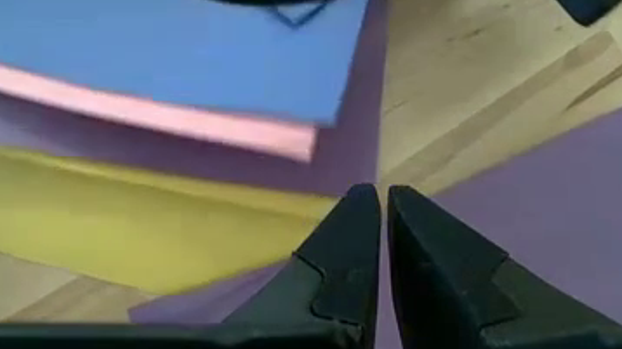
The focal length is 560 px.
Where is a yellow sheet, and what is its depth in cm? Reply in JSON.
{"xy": [148, 230], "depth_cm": 28.0}
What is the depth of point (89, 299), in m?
0.274
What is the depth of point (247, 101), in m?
0.288
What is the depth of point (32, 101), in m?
0.281
